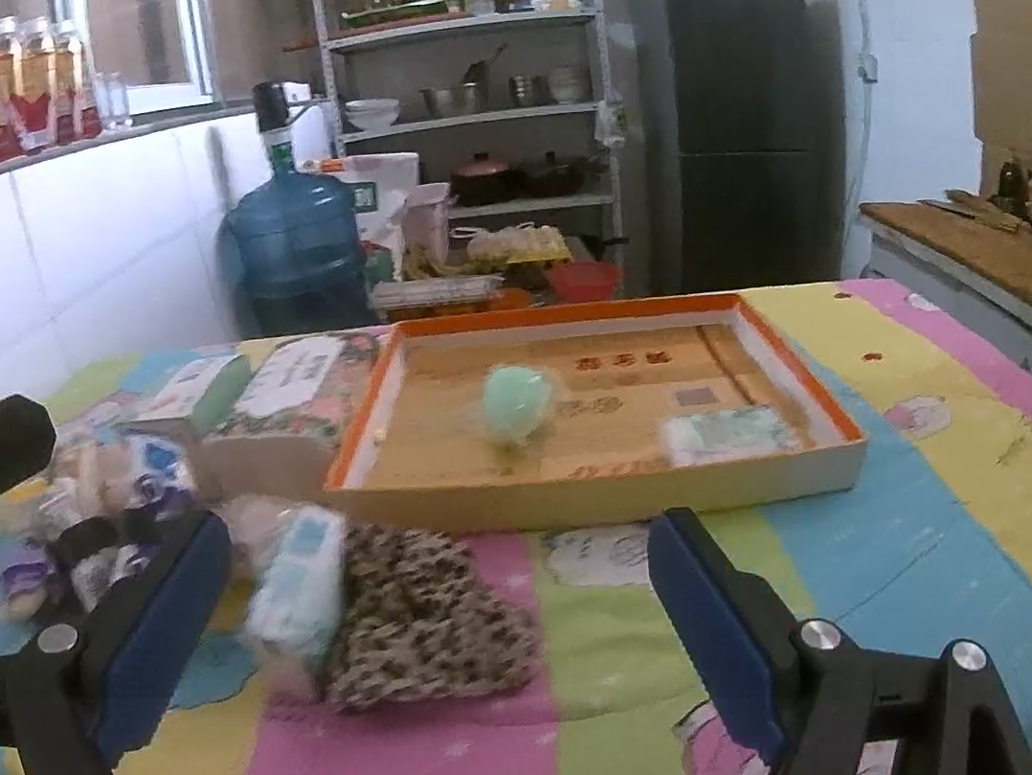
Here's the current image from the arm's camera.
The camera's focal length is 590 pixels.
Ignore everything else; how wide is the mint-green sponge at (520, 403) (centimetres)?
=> ~4.4 cm
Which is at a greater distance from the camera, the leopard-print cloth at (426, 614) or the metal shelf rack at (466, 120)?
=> the metal shelf rack
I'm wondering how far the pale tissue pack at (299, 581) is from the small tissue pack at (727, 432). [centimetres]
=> ~23.6 cm
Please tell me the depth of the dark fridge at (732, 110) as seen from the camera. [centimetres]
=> ~171.4 cm
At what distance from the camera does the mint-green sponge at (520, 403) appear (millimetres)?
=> ~349 mm
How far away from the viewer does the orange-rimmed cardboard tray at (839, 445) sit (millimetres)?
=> ~258 mm
